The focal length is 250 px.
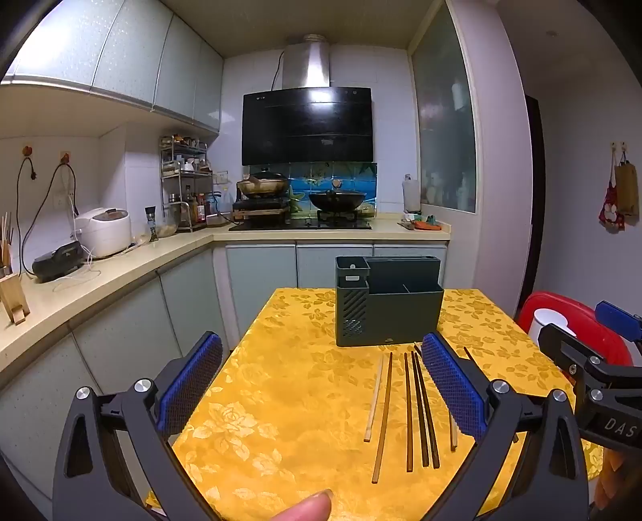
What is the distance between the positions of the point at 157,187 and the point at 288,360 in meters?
1.316

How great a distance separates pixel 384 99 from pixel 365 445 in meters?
1.855

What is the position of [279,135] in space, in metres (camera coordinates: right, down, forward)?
(-0.261, -0.831, 1.406)

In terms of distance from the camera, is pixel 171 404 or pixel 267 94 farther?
pixel 267 94

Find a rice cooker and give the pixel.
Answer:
(102, 232)

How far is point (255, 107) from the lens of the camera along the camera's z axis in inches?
52.99

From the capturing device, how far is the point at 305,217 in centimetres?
161.6

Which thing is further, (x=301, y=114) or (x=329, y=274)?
(x=301, y=114)

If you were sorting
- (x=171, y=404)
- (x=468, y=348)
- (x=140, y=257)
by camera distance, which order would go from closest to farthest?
1. (x=171, y=404)
2. (x=468, y=348)
3. (x=140, y=257)

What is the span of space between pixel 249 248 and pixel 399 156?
1.162 meters

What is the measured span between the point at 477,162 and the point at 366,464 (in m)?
1.021

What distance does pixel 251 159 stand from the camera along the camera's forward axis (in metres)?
1.458

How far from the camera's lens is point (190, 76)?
1.005 m

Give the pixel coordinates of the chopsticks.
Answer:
[409,412]

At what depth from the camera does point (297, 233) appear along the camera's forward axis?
45.26 inches

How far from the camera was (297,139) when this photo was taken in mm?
1411

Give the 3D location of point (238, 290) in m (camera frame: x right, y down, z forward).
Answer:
(-0.434, 0.129, 1.262)

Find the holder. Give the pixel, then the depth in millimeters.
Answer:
[389, 308], 442 millimeters

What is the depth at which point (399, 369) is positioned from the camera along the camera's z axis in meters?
0.396

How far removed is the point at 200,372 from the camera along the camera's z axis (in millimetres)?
87
